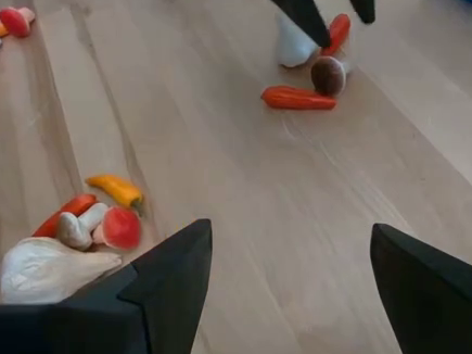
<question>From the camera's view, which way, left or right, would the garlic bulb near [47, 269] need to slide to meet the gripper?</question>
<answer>right</answer>
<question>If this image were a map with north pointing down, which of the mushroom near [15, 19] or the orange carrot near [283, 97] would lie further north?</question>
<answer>the orange carrot</answer>
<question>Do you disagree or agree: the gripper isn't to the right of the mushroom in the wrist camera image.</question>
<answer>disagree</answer>
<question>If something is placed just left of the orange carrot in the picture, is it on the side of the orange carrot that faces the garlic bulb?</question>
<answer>yes</answer>
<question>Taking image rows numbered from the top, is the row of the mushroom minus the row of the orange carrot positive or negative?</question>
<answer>negative</answer>
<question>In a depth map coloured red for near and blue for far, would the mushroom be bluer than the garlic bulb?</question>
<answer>yes</answer>
